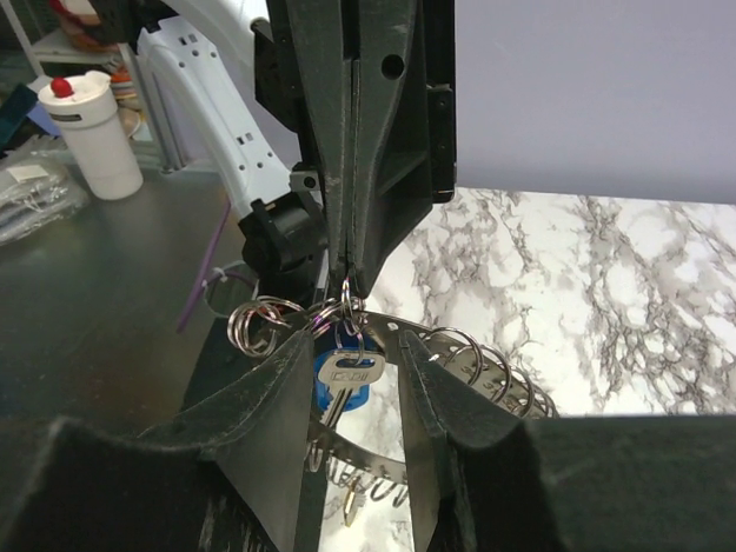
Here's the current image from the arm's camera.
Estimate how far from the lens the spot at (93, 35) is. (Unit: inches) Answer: That's 80 inches.
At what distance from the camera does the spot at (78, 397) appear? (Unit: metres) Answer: Somewhere near 0.48 metres.
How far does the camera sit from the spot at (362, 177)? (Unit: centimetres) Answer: The depth is 16 centimetres.
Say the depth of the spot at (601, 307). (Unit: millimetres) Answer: 573 millimetres or so.
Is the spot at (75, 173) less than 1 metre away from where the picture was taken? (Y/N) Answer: Y
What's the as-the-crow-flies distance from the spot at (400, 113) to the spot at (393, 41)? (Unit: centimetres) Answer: Somewhere around 3 centimetres.
